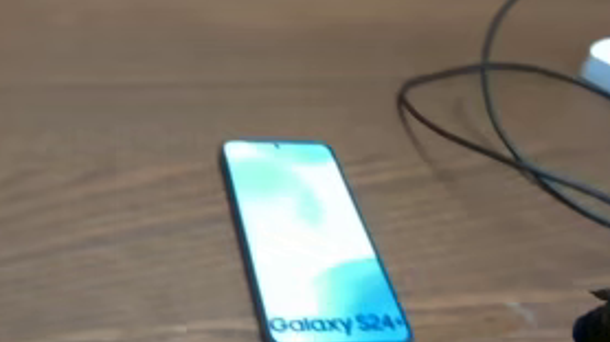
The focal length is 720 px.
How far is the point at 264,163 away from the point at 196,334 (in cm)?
13.5

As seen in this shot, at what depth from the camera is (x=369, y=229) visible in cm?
44.4

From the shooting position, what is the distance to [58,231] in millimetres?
376

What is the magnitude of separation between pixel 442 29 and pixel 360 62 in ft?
0.408

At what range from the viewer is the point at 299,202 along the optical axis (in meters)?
0.433

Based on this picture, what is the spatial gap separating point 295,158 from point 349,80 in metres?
0.134

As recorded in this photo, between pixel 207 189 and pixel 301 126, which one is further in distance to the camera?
pixel 301 126

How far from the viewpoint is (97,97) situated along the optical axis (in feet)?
1.558

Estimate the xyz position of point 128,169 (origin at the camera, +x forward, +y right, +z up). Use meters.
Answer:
(0.428, -0.108, 0.000)

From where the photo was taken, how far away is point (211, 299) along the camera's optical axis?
37.1 cm

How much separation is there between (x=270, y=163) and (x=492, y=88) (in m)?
0.247

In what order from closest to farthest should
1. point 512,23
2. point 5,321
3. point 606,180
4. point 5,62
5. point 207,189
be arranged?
1. point 5,321
2. point 207,189
3. point 5,62
4. point 606,180
5. point 512,23

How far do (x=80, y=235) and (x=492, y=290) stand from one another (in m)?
0.233

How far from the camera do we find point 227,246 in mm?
402

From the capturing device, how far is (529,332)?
1.359 feet

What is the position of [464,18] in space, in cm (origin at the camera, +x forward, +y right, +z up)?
(71.3, 15.1, 14.9)

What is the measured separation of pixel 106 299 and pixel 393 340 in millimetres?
143

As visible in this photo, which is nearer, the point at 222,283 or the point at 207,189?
the point at 222,283

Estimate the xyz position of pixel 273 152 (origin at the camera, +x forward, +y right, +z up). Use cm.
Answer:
(46.3, -2.2, 1.2)

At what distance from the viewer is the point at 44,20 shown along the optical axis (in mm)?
533

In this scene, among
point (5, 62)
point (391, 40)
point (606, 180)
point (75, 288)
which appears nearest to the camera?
point (75, 288)

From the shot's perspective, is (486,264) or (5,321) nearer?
(5,321)

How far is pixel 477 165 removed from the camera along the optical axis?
52.5 cm
